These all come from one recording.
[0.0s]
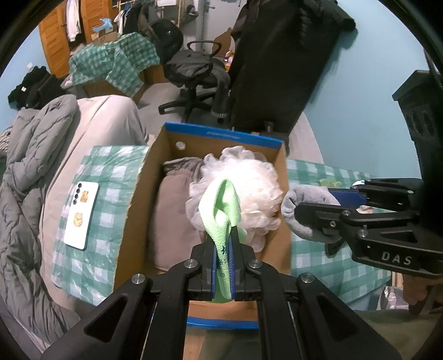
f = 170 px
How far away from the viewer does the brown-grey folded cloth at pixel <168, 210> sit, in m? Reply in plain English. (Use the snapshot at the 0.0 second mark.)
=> The distance from the camera to the brown-grey folded cloth at pixel <168, 210> comes out to 0.271 m.
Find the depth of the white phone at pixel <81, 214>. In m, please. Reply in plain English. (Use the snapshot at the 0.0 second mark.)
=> The camera is separated from the white phone at pixel <81, 214> by 0.285 m.
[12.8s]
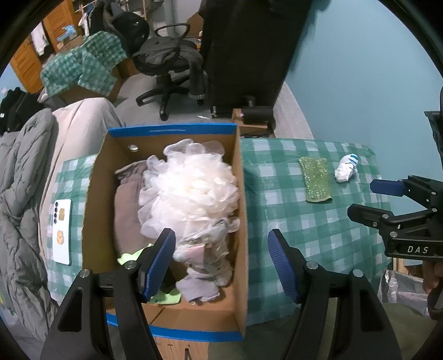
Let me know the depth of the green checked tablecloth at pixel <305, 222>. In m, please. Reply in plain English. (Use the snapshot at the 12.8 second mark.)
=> The green checked tablecloth at pixel <305, 222> sits 0.313 m from the camera.
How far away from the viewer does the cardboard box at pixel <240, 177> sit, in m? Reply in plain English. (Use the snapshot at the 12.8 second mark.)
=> The cardboard box at pixel <240, 177> is at a depth of 0.225 m.
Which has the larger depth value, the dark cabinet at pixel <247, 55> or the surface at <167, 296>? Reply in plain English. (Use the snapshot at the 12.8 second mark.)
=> Seen from the camera, of the dark cabinet at pixel <247, 55> and the surface at <167, 296> the further one is the dark cabinet at pixel <247, 55>.
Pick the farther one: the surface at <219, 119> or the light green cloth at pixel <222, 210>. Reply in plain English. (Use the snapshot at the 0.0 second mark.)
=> For the surface at <219, 119> versus the light green cloth at pixel <222, 210>, the deeper object is the surface at <219, 119>.
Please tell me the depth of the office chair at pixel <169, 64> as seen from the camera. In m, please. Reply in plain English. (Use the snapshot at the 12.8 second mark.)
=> The office chair at pixel <169, 64> sits 0.799 m from the camera.
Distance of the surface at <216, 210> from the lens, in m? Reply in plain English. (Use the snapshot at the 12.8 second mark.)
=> Along the camera's viewing axis, the surface at <216, 210> is 0.215 m out.
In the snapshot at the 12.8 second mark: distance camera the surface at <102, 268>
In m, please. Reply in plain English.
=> The range from the camera to the surface at <102, 268> is 0.206 m.
